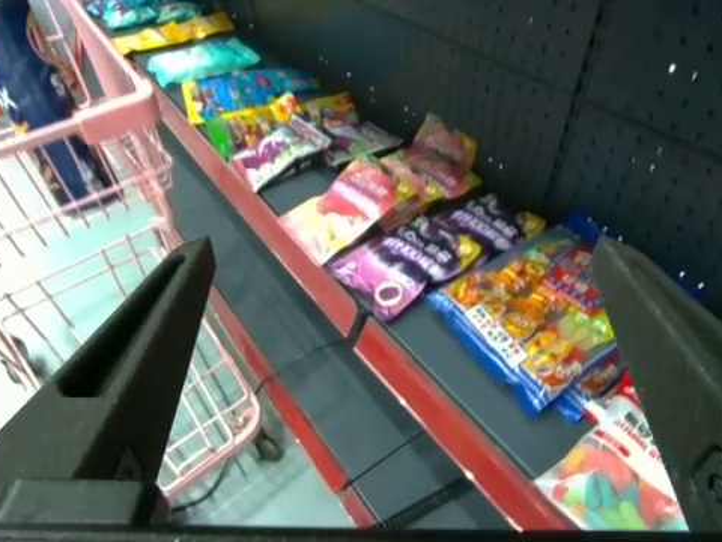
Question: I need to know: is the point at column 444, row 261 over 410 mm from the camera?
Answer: Yes.

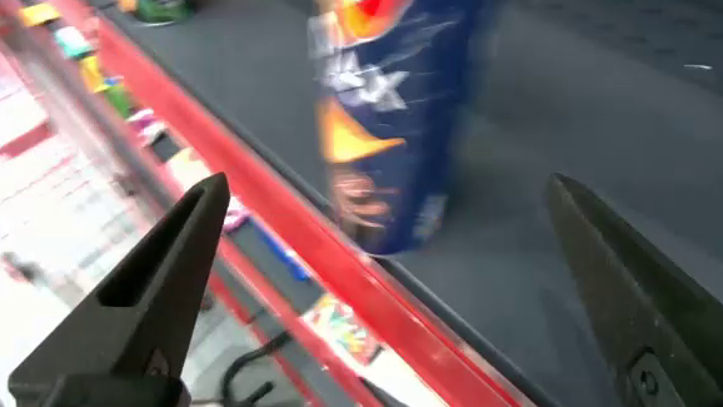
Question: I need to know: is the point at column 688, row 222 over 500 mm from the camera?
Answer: No.

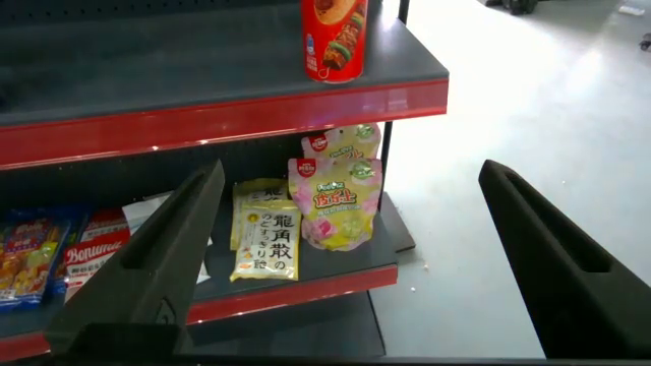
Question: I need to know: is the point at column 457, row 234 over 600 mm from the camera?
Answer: Yes.

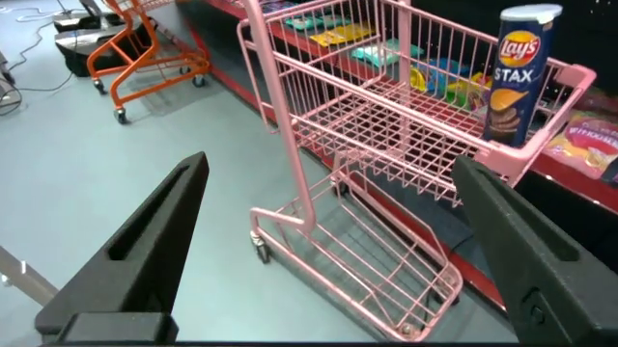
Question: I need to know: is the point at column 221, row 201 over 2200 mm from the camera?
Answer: No.

